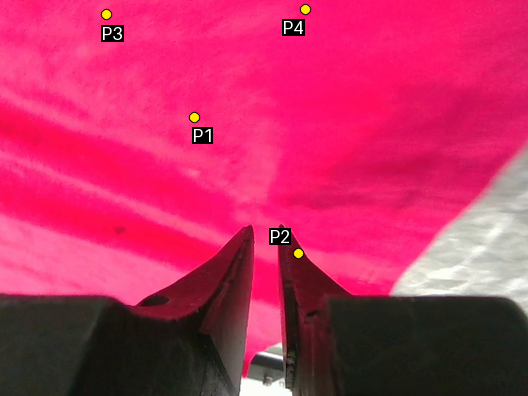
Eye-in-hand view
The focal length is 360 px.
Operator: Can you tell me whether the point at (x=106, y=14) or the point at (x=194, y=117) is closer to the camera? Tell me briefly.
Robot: Should be the point at (x=106, y=14).
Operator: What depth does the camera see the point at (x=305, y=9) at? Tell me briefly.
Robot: Close to 9.5 cm.
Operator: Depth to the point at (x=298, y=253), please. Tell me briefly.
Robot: About 11.3 cm from the camera.
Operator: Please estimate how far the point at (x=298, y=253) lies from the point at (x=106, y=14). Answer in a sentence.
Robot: I get 9.2 cm.
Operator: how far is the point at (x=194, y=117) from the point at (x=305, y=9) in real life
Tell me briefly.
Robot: Approximately 5.6 cm.
